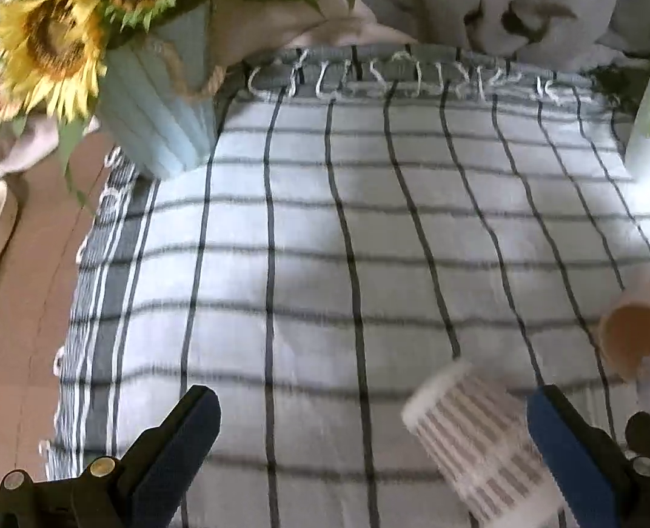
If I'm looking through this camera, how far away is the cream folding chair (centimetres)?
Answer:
Cream folding chair not found.
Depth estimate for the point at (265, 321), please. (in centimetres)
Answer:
25.6 cm.
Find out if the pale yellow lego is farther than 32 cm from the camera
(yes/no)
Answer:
Not in frame.
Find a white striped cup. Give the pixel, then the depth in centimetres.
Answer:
(481, 459), 14.7 cm
